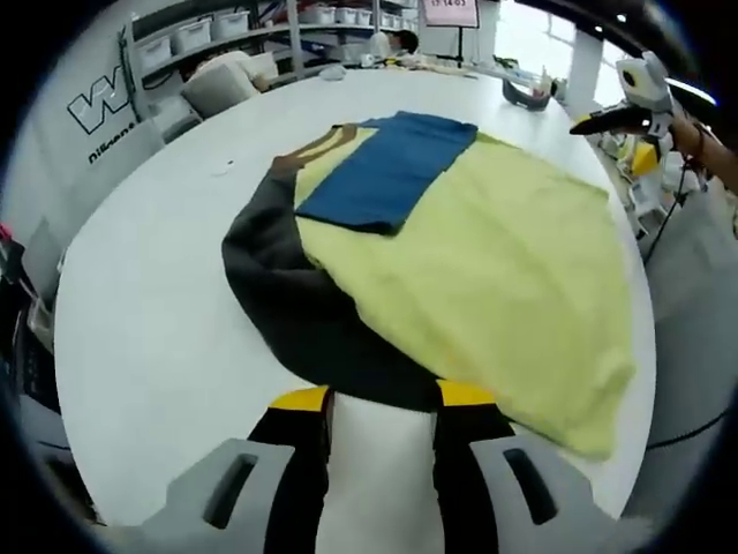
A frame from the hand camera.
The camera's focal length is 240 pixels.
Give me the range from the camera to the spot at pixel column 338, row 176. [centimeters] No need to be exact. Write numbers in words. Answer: twenty-three centimetres
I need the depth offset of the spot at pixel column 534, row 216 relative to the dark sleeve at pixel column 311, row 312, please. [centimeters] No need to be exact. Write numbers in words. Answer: seven centimetres
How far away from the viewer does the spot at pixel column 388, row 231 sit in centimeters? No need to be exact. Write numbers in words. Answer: nineteen centimetres
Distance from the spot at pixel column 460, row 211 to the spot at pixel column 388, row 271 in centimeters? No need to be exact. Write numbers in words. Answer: ten centimetres
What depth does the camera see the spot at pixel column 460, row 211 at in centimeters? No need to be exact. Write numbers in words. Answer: twenty centimetres
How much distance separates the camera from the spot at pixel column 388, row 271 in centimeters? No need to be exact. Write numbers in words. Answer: sixteen centimetres
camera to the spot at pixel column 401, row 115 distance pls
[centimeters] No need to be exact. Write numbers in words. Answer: thirty-five centimetres
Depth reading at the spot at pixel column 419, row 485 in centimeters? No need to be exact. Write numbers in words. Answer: nine centimetres
